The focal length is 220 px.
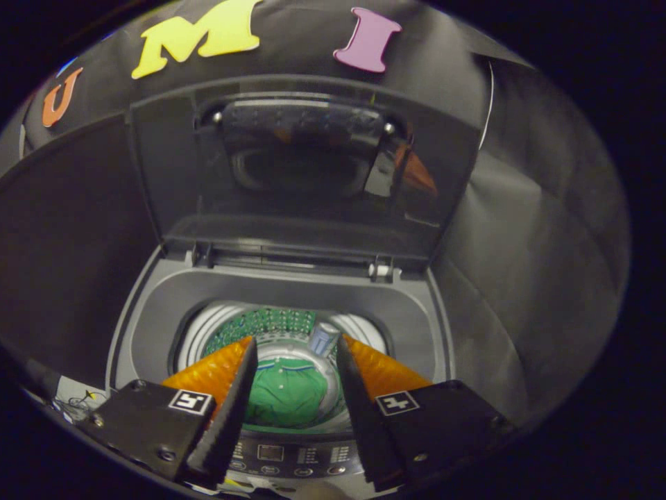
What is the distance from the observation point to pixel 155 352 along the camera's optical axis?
0.166 meters

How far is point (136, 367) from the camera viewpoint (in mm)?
131

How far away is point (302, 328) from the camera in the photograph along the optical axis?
0.292 m

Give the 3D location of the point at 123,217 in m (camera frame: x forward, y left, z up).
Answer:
(0.200, 0.282, 0.054)

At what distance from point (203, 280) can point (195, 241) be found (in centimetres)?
6.1

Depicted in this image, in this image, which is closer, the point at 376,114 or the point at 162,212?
the point at 376,114

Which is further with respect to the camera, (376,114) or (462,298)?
(462,298)

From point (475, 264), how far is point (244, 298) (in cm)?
58.9

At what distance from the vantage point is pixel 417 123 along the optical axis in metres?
0.167

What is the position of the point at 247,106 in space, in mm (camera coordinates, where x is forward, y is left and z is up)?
(143, 68, 144)

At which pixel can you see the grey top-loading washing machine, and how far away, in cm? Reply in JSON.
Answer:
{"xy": [150, 326], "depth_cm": 18.0}

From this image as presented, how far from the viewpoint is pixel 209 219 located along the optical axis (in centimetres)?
23.3

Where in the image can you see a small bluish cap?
(324, 337)

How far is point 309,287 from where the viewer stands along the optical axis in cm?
26.5

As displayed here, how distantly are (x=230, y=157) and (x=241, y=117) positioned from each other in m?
0.048

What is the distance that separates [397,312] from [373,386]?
0.198 m

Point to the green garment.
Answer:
[286, 399]

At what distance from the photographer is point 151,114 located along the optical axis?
0.395ft

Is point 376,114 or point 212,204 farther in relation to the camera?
point 212,204

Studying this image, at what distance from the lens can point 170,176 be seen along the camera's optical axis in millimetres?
184
